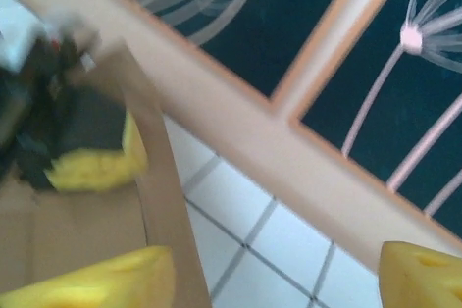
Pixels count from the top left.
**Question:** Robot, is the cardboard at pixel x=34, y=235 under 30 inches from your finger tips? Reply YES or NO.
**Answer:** YES.

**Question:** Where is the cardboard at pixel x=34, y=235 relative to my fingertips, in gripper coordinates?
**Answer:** Left 8.3 inches; down 6.8 inches; forward 7.6 inches.

